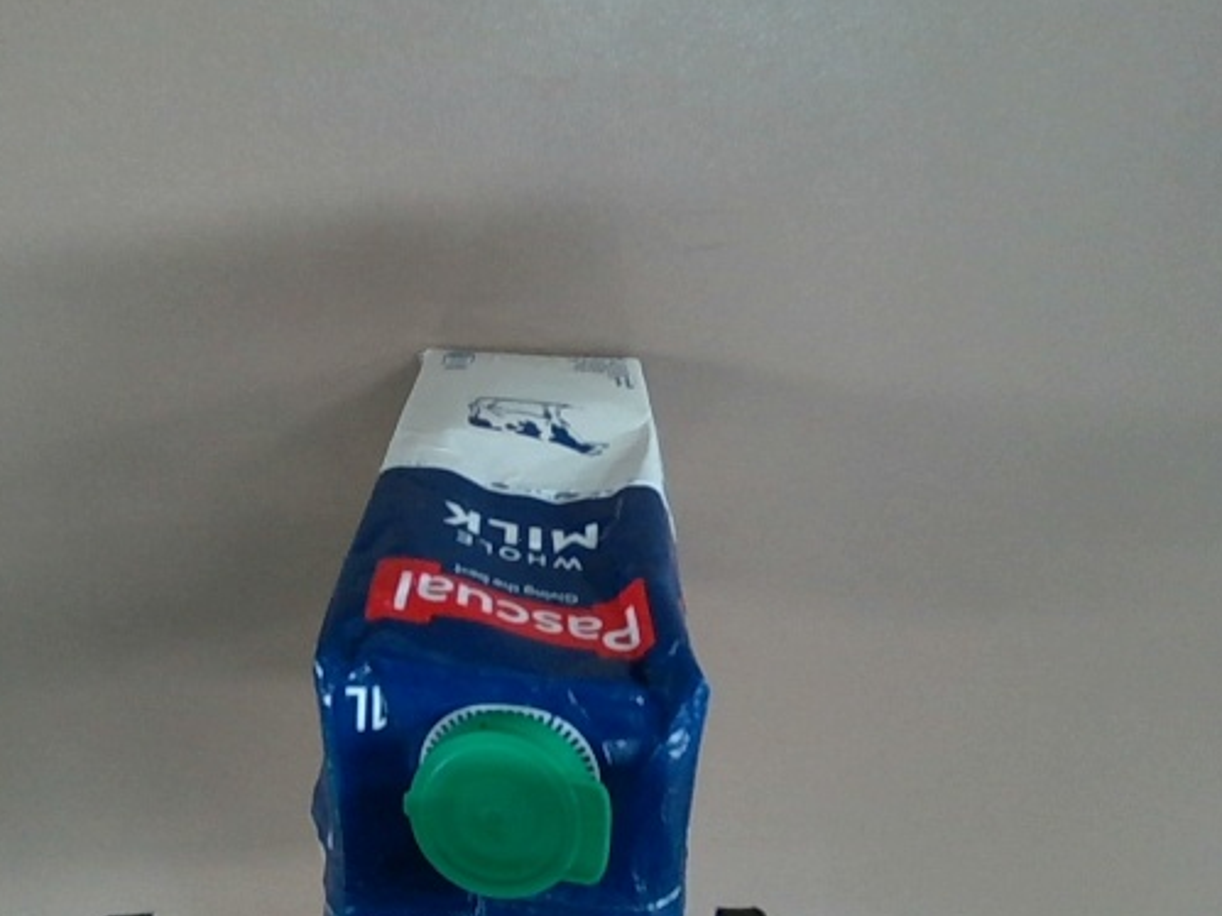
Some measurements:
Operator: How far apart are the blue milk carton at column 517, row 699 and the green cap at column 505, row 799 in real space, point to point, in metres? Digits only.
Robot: 0.017
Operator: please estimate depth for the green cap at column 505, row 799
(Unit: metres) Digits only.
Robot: 0.158
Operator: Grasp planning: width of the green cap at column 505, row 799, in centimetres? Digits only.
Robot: 3.4
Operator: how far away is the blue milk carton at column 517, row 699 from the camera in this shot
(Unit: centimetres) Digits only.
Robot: 16.4
